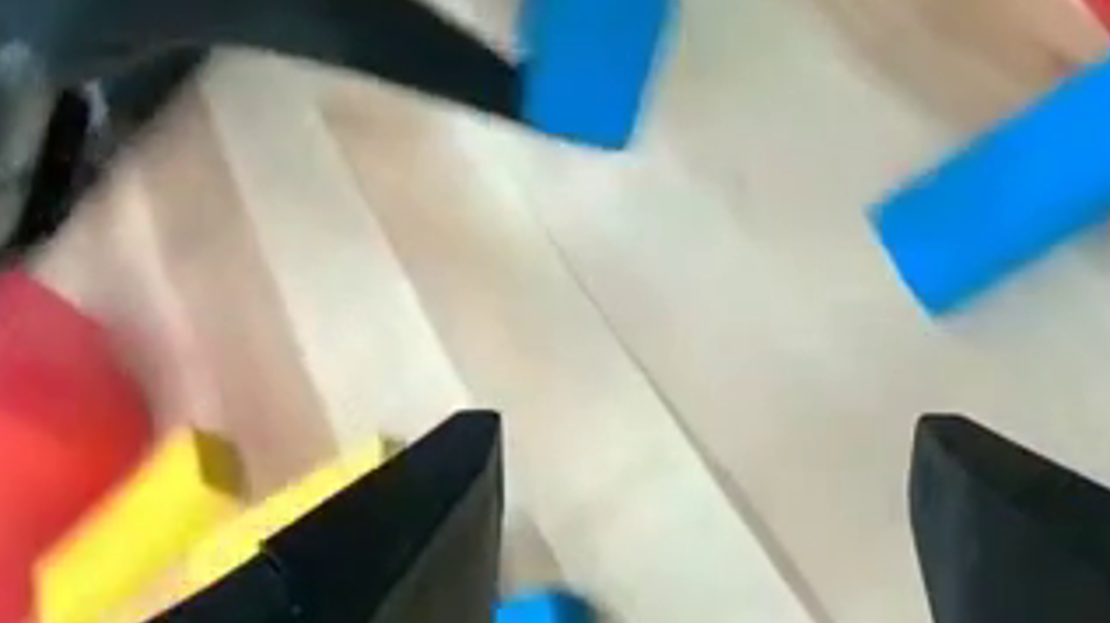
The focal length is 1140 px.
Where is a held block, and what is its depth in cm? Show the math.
Location: (600, 43)
Edges: (520, 37), (658, 63)
Span in the image = √((658 - 520)² + (63 - 37)²) = 140 px
Physical span ≈ 2.0 cm
Distance = focal length · physical span / span in the image = 1140 · 2.0 / 140 = 16.3 cm
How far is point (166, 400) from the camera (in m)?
0.392
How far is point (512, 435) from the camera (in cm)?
29.6
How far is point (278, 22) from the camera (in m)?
0.170
